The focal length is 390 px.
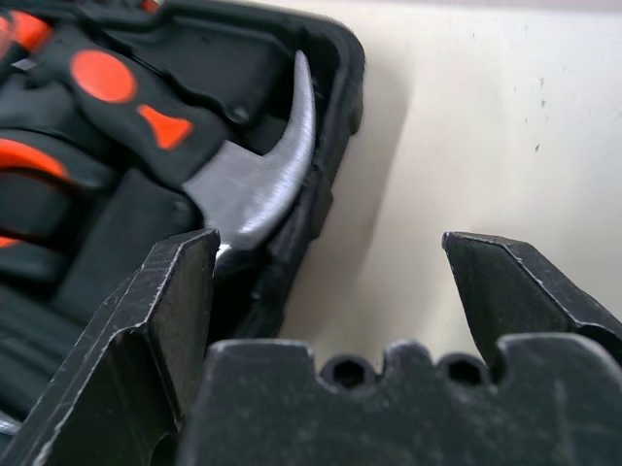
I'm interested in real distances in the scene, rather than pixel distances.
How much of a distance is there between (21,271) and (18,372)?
3.3 cm

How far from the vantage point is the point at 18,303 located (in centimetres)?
12.2

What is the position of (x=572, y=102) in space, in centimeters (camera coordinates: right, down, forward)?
(9.1, -4.3, 13.2)

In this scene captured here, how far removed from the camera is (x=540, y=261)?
0.237 ft

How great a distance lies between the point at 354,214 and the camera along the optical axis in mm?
130

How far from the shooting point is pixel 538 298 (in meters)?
0.07

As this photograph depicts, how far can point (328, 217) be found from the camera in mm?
131

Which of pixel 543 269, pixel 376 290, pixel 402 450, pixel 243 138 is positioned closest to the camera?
pixel 402 450

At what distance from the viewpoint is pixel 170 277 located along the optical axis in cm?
6.8

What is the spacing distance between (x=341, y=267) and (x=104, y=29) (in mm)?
146

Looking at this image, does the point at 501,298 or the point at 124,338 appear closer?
the point at 124,338

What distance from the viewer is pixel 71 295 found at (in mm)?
122

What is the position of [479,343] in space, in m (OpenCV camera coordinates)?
(0.040, 0.027, 0.090)

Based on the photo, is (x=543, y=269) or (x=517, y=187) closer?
(x=543, y=269)

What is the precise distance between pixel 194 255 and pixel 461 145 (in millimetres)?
99

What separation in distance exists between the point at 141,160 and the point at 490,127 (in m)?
0.12

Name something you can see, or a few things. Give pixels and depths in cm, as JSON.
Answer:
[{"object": "hammer", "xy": [254, 184], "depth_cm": 12.6}]

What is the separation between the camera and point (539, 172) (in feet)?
0.41
